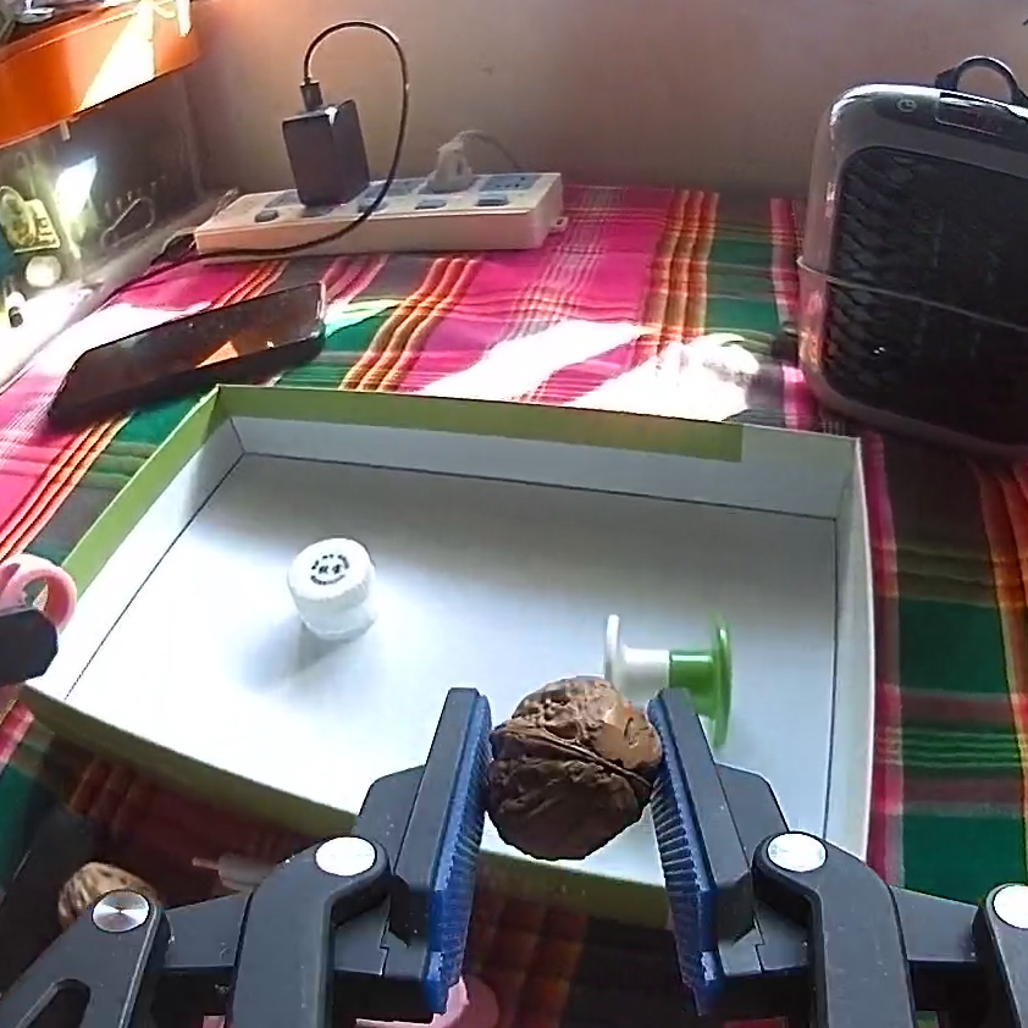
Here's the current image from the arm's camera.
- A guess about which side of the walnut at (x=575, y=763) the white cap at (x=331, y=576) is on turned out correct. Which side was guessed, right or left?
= left
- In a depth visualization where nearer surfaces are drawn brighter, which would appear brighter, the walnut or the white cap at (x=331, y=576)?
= the walnut
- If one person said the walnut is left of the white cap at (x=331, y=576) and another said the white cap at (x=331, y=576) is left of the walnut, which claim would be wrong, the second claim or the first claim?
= the first claim
